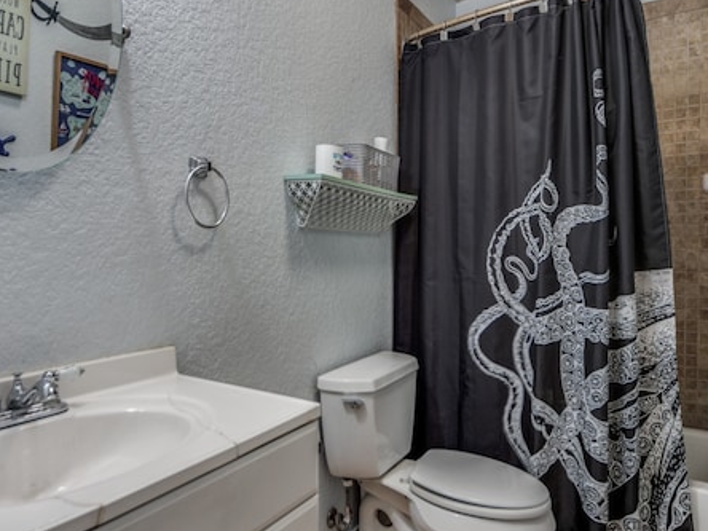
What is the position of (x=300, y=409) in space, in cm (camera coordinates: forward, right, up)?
(85, -10, -25)

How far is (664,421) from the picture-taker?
5.75 feet

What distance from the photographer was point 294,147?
148 cm

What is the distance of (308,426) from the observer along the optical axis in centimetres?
86

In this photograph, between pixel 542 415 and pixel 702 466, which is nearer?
pixel 542 415

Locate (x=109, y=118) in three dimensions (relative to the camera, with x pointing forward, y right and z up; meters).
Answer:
(0.95, -0.50, 0.30)

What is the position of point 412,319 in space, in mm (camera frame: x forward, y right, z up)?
(2083, 233, -225)

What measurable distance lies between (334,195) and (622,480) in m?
1.36

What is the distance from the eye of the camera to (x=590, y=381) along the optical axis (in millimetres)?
1747

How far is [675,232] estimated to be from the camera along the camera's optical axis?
7.49 feet

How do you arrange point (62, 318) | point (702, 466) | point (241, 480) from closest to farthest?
point (241, 480)
point (62, 318)
point (702, 466)

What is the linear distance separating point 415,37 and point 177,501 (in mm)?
2015

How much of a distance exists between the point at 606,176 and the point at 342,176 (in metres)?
0.92

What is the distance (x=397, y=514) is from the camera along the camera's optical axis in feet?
5.54

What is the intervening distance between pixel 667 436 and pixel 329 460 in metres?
1.12

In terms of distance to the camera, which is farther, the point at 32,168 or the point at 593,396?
the point at 593,396

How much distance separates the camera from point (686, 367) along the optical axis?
2.27 metres

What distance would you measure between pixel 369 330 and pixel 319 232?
52 cm

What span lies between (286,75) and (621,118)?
3.75 ft

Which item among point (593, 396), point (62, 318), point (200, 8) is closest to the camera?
point (62, 318)

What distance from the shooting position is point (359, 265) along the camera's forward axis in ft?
6.09

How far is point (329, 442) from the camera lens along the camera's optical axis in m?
1.60

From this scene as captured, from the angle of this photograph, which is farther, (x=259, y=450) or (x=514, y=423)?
(x=514, y=423)
